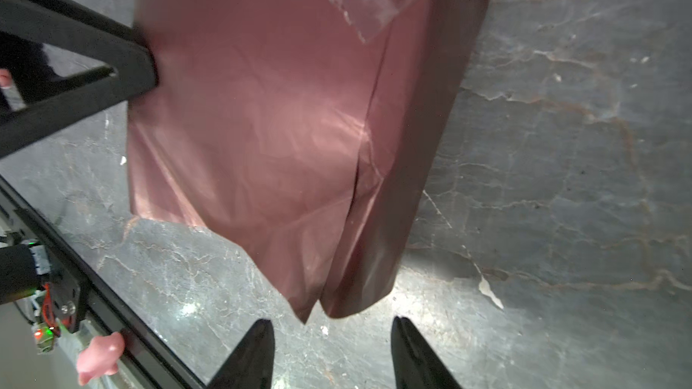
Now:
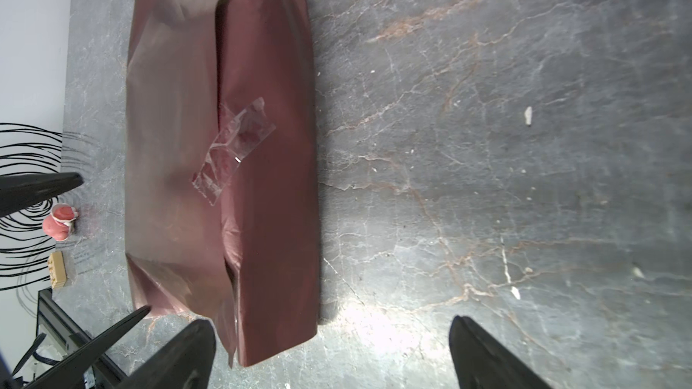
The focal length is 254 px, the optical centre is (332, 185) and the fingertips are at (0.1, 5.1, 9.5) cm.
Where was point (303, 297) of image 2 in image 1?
[400, 235]
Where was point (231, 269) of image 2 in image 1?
[360, 172]
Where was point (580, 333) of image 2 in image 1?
out of view
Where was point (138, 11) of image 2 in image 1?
out of view
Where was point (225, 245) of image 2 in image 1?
[370, 127]
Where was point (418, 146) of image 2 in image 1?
[661, 54]
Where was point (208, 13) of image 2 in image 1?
out of view
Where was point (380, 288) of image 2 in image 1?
[508, 246]
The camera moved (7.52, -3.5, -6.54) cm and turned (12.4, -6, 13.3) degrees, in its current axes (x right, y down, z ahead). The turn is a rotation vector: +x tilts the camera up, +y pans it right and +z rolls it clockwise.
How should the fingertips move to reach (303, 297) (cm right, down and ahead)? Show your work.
In image 1: (400, 235)
Lens distortion: small
With the camera's turn undone = (400, 235) rotated by (-12.4, 6, -13.3) degrees = (452, 276)
Parallax in x = 452 - 303 = 149 px
Pixels from centre = 452 - 332 = 120 px
Depth = (focal length · move right - pixels from centre · move ahead) / parallax = (254 · 7.52 - 120 · (-6.54)) / 149 = (1910.08 - (-784.8)) / 149 = 2694.88 / 149 = 18.1 cm
Right of the camera ≈ -2.0 cm
Down from the camera ≈ 7.4 cm
Offset = (right, down, depth) - fingertips = (-2.0, 7.4, 18.1) - (0.1, 5.1, 9.5) = (-2.1, 2.3, 8.6) cm
If I closed now, would that point be between the fingertips? no
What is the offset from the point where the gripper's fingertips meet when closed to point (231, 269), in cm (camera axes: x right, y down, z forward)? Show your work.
In image 1: (360, 172)
Lens distortion: small
With the camera's turn undone = (360, 172) rotated by (-12.4, 6, -13.3) degrees = (390, 218)
Parallax in x = 390 - 231 = 159 px
Pixels from centre = 390 - 332 = 58 px
Depth = (focal length · move right - pixels from centre · move ahead) / parallax = (254 · 7.52 - 58 · (-6.54)) / 159 = (1910.08 - (-379.32)) / 159 = 2289.4 / 159 = 14.4 cm
Right of the camera ≈ -5.7 cm
Down from the camera ≈ 4.4 cm
Offset = (right, down, depth) - fingertips = (-5.7, 4.4, 14.4) - (0.1, 5.1, 9.5) = (-5.8, -0.7, 4.9) cm
If I closed now, would that point be between the fingertips? no
